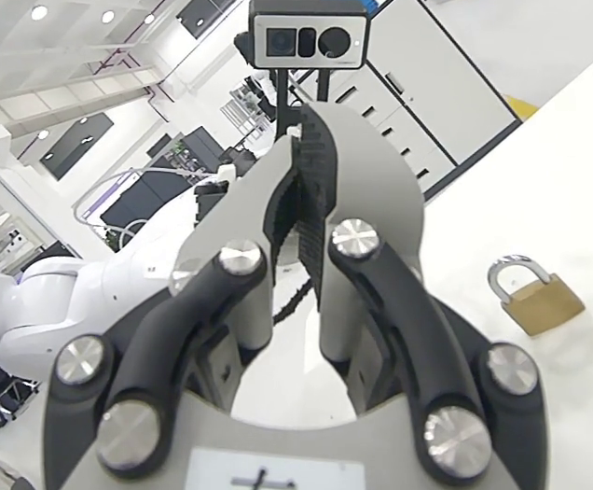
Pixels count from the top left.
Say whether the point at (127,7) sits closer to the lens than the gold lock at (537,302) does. no
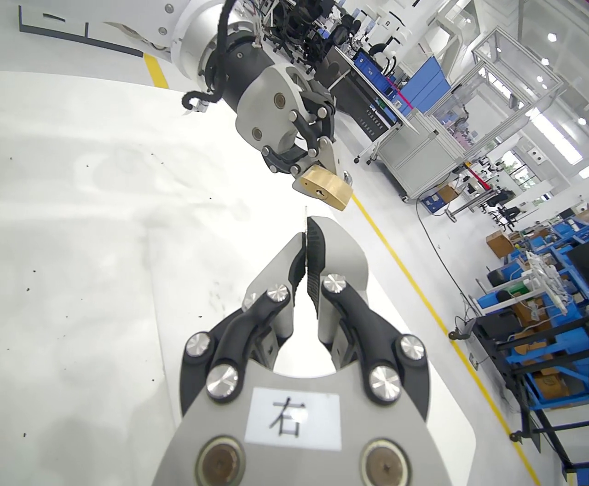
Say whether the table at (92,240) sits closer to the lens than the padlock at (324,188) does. no
